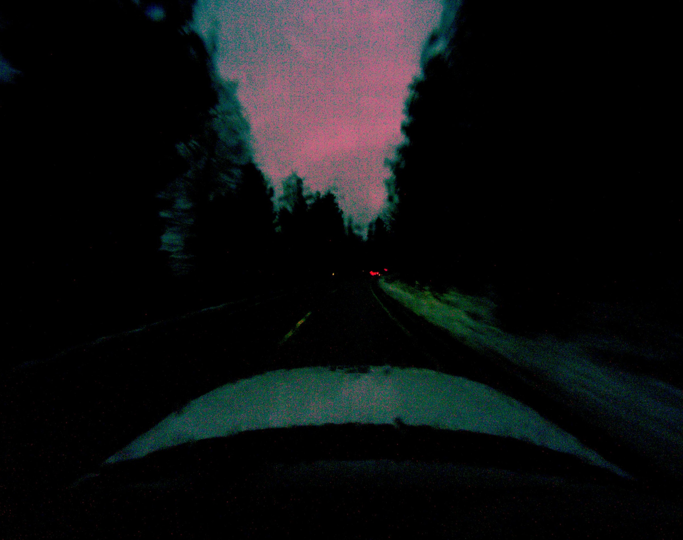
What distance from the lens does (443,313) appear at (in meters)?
8.82

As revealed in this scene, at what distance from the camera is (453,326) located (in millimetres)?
6758

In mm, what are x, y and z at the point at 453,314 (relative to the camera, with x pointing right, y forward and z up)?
(3675, 8771, -1547)

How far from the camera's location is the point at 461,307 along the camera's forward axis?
948 centimetres

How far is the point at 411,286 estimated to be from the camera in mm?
17568

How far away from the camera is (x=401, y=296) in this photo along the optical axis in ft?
46.6

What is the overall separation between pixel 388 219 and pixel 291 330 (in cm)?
3361

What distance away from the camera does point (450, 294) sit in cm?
1164

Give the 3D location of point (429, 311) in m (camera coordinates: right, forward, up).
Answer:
(3.08, 9.48, -1.55)

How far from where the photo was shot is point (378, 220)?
38.7m

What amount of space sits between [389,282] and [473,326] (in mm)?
21402

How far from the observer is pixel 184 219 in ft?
52.3

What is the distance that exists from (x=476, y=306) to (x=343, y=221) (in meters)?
71.5

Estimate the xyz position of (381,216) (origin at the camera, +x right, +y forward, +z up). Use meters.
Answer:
(5.21, 37.75, 7.54)

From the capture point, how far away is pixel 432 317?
24.9 ft
